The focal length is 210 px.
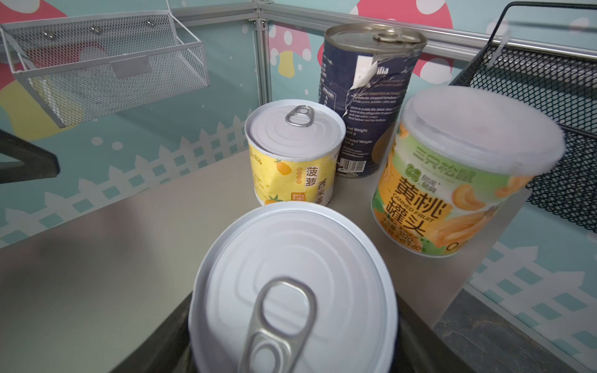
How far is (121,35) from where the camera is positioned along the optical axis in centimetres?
40.8

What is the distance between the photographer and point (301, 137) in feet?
0.49

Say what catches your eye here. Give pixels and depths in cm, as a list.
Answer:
- white-lidded can (468, 168): 10.3 cm
- navy can (367, 96): 15.3 cm

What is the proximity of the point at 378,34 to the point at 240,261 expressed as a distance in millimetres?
179

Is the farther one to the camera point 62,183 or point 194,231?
point 62,183

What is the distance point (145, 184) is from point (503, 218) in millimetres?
738

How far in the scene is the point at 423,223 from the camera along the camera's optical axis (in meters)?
0.14

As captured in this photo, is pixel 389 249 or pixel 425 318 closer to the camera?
pixel 425 318

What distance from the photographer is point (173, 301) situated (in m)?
0.13

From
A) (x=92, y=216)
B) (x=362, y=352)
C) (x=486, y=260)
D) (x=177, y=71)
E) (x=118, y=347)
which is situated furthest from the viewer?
(x=486, y=260)

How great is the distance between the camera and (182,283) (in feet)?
0.45

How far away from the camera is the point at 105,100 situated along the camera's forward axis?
1.109ft

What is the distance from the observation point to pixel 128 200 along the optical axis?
185 mm

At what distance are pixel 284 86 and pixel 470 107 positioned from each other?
60.9cm

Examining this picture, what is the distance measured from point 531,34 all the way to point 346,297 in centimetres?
42.7

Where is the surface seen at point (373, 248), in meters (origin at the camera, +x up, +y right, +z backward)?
(-0.027, 0.033, -0.086)

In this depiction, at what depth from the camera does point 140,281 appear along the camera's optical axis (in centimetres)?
13.9

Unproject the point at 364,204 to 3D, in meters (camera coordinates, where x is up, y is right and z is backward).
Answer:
(-0.021, 0.063, -0.186)
